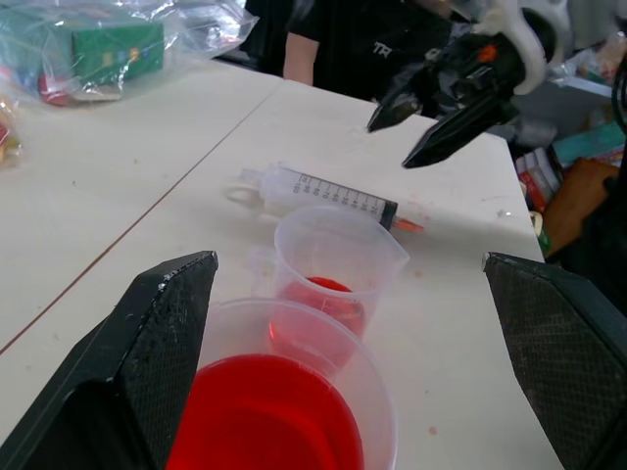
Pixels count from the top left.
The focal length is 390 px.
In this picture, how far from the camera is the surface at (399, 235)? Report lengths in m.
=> 0.375 m
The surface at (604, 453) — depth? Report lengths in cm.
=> 6.0 cm
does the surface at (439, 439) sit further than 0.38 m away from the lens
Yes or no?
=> no
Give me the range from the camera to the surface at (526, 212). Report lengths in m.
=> 0.464 m
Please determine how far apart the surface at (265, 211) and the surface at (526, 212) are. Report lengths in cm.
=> 31.8 cm
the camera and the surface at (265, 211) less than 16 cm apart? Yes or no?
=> no
